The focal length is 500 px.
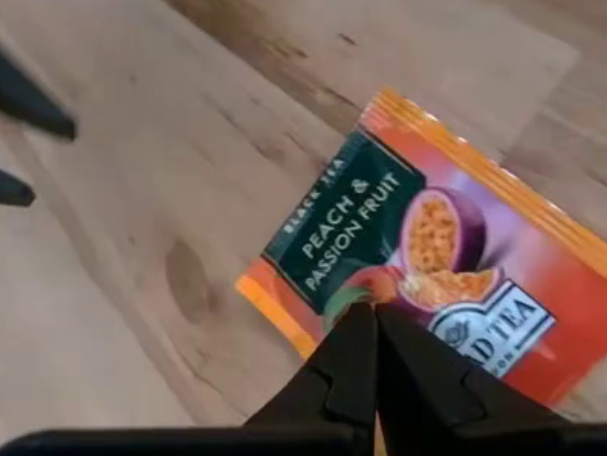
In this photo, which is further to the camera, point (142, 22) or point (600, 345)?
point (142, 22)

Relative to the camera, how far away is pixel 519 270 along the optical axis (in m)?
0.098

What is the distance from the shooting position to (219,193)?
157 millimetres

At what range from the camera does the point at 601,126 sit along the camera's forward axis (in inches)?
3.74

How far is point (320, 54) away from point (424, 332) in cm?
8.8

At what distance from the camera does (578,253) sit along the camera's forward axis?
0.093 metres

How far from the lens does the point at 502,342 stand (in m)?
0.097

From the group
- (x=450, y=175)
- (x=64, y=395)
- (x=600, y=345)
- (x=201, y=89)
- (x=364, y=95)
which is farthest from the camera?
(x=64, y=395)

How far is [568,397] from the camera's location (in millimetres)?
91

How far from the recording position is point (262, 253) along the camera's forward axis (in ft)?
0.445

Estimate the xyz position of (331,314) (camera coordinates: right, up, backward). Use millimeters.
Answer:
(7, -21, -120)

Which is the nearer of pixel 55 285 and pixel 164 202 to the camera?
pixel 164 202

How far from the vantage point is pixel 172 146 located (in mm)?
174

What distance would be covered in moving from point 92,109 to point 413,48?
0.142m

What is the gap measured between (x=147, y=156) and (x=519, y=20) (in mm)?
129

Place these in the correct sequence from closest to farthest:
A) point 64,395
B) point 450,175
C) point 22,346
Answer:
point 450,175, point 64,395, point 22,346

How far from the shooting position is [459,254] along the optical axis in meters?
0.104

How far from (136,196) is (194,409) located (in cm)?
7.8

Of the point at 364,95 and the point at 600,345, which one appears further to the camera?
the point at 364,95

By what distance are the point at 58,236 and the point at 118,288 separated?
0.048 m

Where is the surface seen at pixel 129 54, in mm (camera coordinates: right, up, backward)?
(-68, 68, -198)

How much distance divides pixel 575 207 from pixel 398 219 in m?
0.037

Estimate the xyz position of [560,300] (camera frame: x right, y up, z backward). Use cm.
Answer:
(5.0, -1.4, -9.3)
